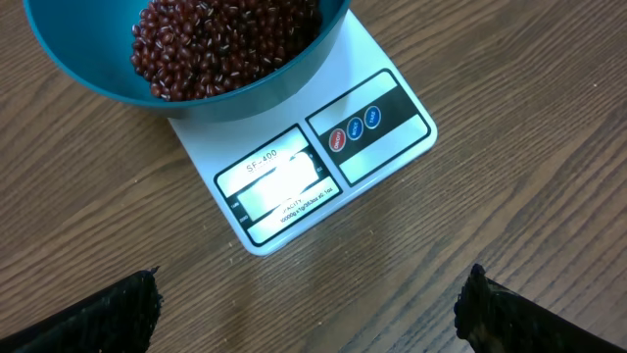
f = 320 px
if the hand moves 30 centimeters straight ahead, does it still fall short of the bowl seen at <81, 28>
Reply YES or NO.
NO

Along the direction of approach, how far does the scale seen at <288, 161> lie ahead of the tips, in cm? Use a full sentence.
Only counting the approach direction, the scale seen at <288, 161> is forward of the fingertip plane by 12.5 centimeters.

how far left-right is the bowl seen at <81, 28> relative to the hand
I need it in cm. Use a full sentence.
I need to move sideways to line up with the bowl seen at <81, 28>, and the move is 12.9 centimeters to the left.

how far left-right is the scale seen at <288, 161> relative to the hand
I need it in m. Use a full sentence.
For the fingers to line up with the scale seen at <288, 161>, the hand should shift 0.017 meters to the left.

